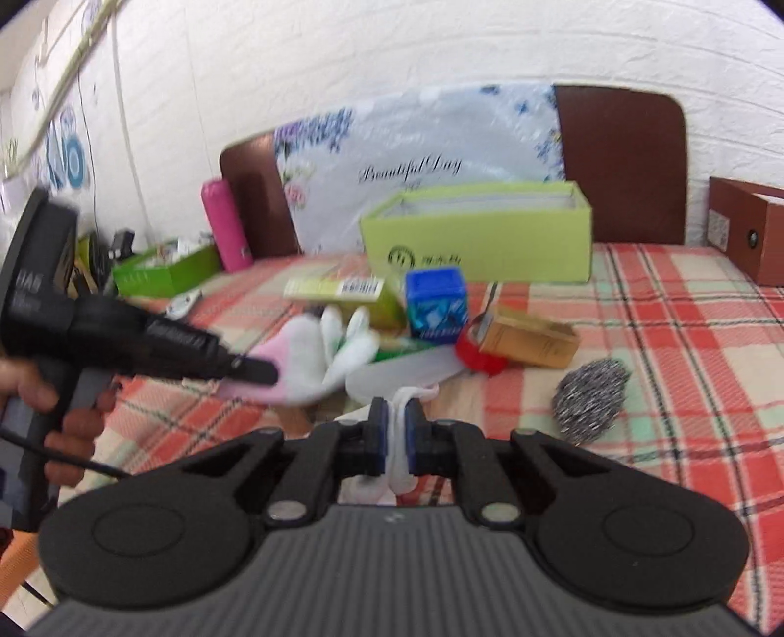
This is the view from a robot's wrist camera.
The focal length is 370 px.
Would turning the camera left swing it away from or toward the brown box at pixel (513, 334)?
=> away from
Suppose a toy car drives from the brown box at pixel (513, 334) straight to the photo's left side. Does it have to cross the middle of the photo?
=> yes
